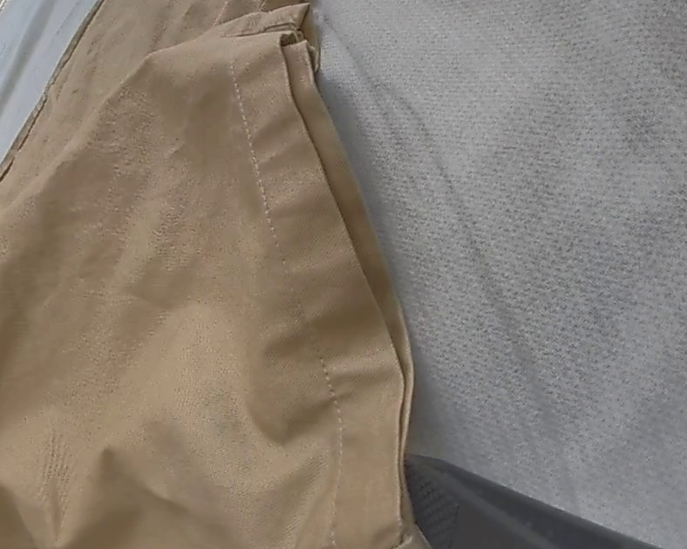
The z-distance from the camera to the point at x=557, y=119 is 11.9 centimetres.
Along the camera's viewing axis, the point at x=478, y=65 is 13.4 centimetres out.
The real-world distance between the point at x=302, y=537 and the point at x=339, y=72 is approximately 15.4 centimetres.
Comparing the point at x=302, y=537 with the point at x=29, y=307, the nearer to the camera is the point at x=302, y=537.
